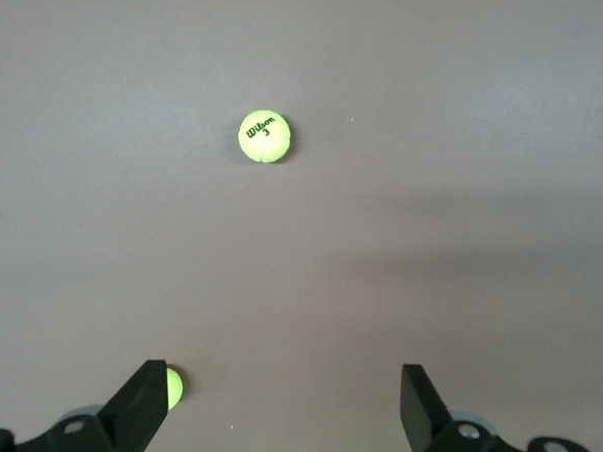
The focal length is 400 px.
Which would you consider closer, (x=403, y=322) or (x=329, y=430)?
(x=403, y=322)

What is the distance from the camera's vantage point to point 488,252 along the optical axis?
586 millimetres

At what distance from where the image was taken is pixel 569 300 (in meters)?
0.59

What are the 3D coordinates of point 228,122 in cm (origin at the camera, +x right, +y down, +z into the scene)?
(-10.4, -14.7, 56.9)

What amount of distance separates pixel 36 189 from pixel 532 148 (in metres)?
0.73

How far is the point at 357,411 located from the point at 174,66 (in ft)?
1.96

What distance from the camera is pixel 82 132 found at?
58.0 centimetres

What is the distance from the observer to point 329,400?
640 mm

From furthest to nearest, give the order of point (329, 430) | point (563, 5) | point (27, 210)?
point (329, 430) > point (27, 210) > point (563, 5)

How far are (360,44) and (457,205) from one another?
0.869 ft

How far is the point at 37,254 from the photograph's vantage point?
2.022 ft

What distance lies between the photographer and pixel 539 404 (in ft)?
2.05

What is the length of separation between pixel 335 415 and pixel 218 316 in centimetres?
25.4

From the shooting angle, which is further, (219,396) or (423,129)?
(219,396)

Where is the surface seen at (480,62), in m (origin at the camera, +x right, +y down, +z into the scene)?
(0.244, -0.224, 0.540)

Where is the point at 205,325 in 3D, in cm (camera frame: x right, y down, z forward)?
(-15.1, 15.7, 62.6)

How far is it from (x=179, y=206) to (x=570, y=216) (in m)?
0.58

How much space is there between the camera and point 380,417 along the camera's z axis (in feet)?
2.11

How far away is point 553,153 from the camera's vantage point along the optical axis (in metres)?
0.56

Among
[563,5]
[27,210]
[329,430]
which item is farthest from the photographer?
[329,430]

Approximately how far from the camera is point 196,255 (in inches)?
23.86

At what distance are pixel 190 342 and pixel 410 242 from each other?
379 mm

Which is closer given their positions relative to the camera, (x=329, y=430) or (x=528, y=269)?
(x=528, y=269)
